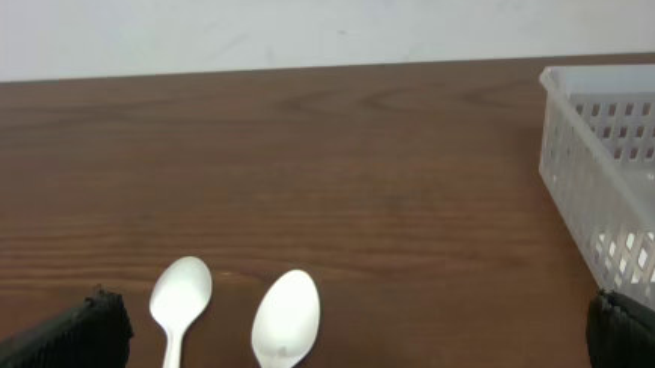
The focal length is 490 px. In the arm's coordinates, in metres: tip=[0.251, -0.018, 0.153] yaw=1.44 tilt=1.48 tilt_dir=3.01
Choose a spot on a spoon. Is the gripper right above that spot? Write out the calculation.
Spoon: pixel (285, 318)
Spot straight below the gripper: below the image
Gap right in the image ~ -0.040 m
Gap up in the image ~ 0.126 m
Image right, in the arm's axes = (cos(yaw), sin(yaw)) = (cos(1.44), sin(1.44)) = (0.130, 0.991)
Image up, in the arm's axes = (-sin(yaw), cos(yaw)) = (-0.991, 0.130)
Move = gap right * image right + gap up * image up = -0.040 * (0.130, 0.991) + 0.126 * (-0.991, 0.130) = (-0.130, -0.023) m
Target = tip + move = (0.251, -0.018) + (-0.130, -0.023) = (0.121, -0.041) m
Distance to move = sqrt((-0.130)**2 + (-0.023)**2) = 0.132 m
Lined up (within 0.02 m)? 0.132 >= 0.02, so no
